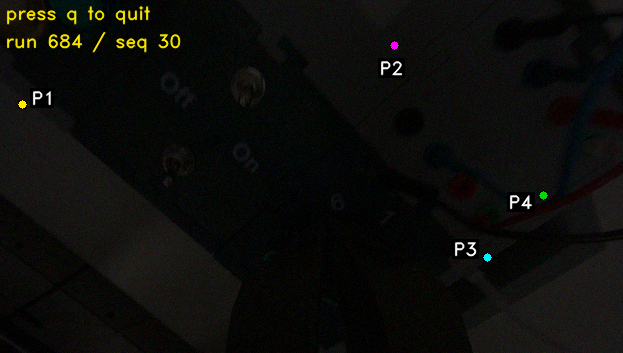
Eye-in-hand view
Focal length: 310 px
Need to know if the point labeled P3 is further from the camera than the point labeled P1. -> Nope.
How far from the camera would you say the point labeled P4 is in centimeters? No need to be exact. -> 16 cm.
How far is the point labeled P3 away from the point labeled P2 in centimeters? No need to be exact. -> 13 cm.
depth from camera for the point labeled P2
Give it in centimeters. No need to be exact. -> 14 cm.
